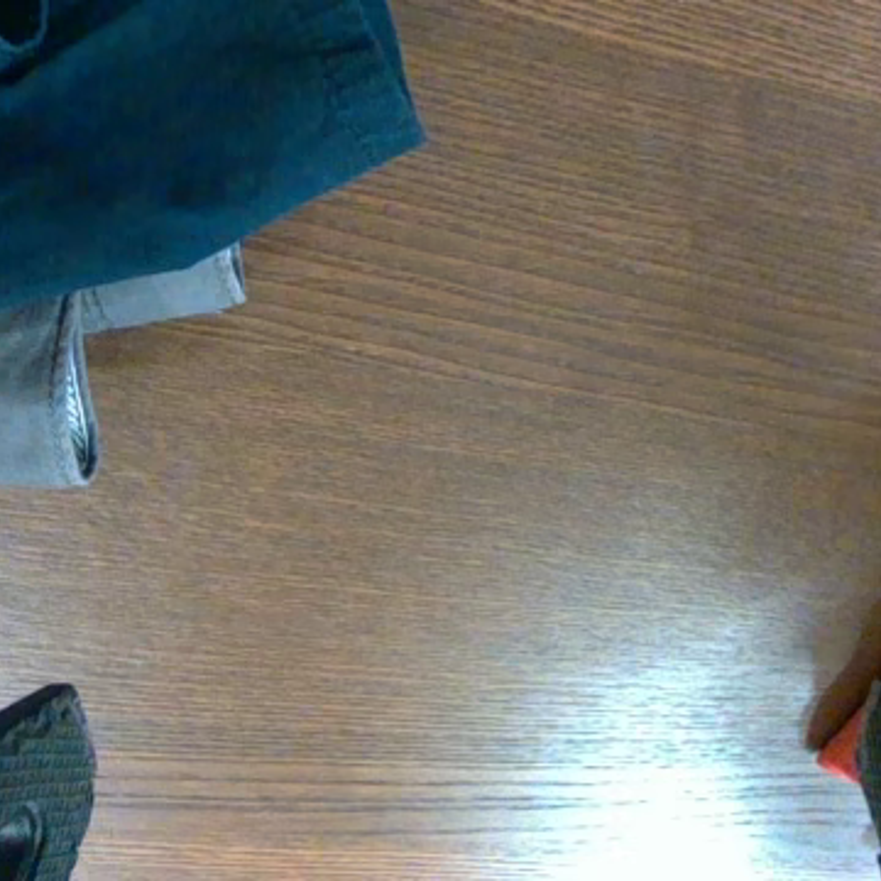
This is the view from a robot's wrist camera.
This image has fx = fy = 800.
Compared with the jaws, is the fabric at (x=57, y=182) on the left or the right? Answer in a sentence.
The lateral correction needed for the fabric at (x=57, y=182) is to the left.
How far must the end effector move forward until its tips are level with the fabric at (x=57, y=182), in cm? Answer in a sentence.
Ignoring sideways offset, the fabric at (x=57, y=182) is ahead of the fingertips along the tool axis by 9.1 cm.
